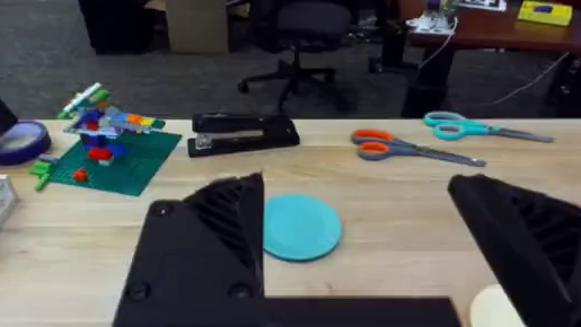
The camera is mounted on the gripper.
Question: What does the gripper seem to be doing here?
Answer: It seems to be reaching toward an item on the table, perhaps to pick it up.

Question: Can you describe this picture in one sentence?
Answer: A black gripper reaches over a light wooden table that holds various craft and office items, with an office floor and a chair behind it.

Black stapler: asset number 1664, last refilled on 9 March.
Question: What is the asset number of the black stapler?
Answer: 1664

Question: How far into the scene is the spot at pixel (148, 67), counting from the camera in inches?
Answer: 120.0 in.

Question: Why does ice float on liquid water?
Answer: Ice floats because water expands as it freezes, making ice less dense than liquid water.

